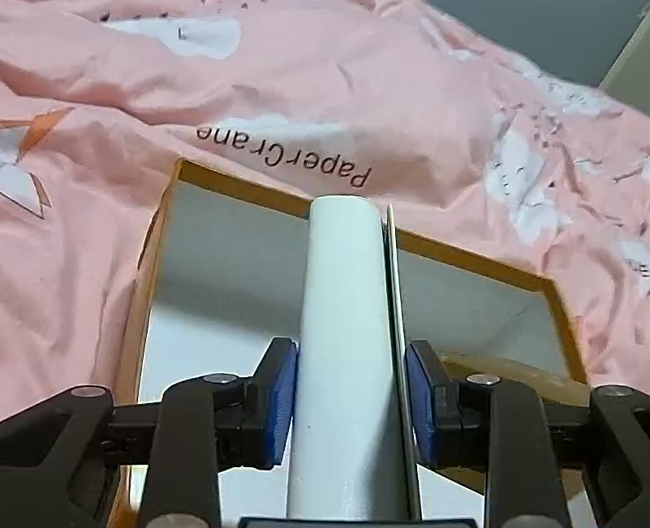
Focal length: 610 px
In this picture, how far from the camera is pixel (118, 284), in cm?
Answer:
41.3
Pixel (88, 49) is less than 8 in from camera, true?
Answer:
No.
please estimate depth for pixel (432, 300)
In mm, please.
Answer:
451
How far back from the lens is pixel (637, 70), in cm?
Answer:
196.6
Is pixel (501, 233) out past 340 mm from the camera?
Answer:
Yes.
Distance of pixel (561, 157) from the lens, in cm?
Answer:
85.6
